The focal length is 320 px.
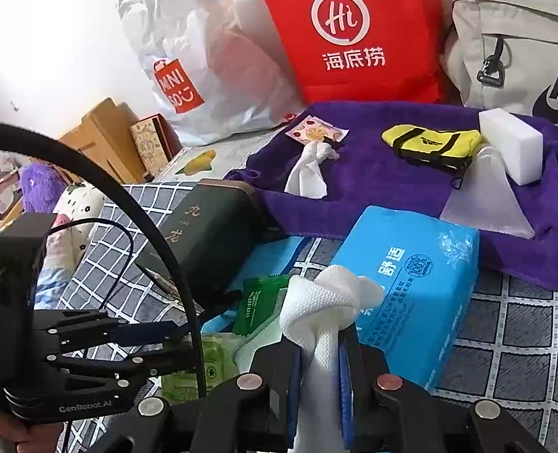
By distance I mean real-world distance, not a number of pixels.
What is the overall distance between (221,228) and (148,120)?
0.75 meters

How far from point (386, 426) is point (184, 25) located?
1.700ft

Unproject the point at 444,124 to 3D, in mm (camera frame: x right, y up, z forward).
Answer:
(199, 129, 339)

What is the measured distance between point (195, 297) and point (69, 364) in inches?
5.26

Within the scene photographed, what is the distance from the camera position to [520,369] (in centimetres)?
14.7

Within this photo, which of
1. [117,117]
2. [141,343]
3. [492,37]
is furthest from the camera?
[117,117]

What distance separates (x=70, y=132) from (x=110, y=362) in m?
1.21

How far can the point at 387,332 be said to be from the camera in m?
0.15

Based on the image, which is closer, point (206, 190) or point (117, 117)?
point (206, 190)

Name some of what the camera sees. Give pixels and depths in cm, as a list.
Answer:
- purple towel (391,188): 31.0 cm
- knotted white cloth (328,300): 10.8 cm
- blue tissue pack (412,290): 16.5 cm
- yellow mini bag (433,144): 30.8 cm
- white sponge block (511,144): 22.8 cm

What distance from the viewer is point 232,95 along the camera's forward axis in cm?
47.2

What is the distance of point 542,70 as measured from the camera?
0.752 feet

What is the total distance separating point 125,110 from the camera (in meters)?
0.92

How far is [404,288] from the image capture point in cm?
16.8

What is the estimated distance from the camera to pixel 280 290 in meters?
0.28

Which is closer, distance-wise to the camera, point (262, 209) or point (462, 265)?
point (462, 265)

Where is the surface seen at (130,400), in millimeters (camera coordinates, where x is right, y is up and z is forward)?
(-90, -97, 149)

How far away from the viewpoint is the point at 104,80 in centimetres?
86.5
